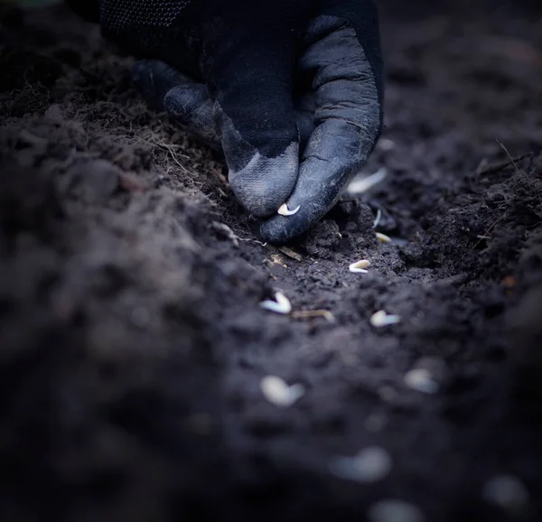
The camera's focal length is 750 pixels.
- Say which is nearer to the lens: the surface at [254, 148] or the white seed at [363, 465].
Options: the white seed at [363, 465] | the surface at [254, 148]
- the white seed at [363, 465]
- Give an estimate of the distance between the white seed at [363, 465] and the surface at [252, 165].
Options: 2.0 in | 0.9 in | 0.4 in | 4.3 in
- 4.3 in
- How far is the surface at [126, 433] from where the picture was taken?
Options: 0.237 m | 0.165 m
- 0.165 m
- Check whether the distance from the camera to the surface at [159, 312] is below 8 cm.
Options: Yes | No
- No
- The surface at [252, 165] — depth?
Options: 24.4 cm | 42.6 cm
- 24.4 cm
